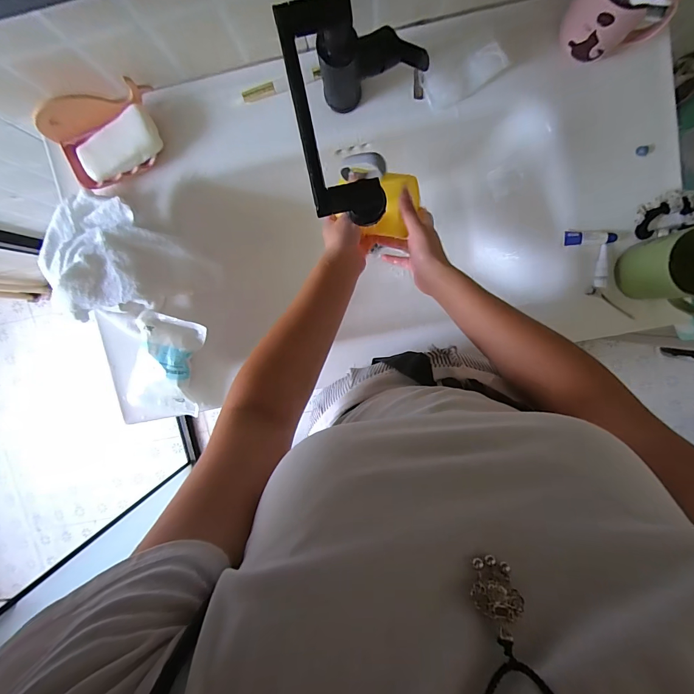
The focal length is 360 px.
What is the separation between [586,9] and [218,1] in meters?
0.433

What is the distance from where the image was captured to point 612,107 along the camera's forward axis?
1.602 ft

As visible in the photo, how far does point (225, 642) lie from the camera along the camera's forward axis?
13.1cm

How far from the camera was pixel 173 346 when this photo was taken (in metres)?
0.537

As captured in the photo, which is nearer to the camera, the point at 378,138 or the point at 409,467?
the point at 409,467

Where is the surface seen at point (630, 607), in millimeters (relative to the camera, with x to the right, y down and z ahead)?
(100, 92, 118)

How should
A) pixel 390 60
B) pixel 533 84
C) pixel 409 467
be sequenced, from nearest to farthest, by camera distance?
pixel 409 467, pixel 390 60, pixel 533 84

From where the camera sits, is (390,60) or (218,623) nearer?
(218,623)

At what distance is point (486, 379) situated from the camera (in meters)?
0.385

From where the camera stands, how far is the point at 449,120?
0.525m

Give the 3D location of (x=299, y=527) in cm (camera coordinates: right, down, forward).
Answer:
(-2.2, 8.5, 16.7)

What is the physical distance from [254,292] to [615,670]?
633mm

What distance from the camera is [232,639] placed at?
0.132 metres

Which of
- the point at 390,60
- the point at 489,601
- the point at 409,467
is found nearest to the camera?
the point at 489,601

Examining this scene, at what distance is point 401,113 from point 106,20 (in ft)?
1.186

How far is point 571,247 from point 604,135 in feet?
0.500

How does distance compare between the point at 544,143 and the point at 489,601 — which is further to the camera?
the point at 544,143

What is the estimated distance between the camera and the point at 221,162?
0.576 meters

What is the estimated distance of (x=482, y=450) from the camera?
0.196 metres

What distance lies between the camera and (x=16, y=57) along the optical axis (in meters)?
0.451

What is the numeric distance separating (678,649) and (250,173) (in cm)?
69.2

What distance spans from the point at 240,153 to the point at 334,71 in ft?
0.719

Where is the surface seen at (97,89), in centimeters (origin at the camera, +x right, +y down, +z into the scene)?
(-33.2, -34.3, 50.7)
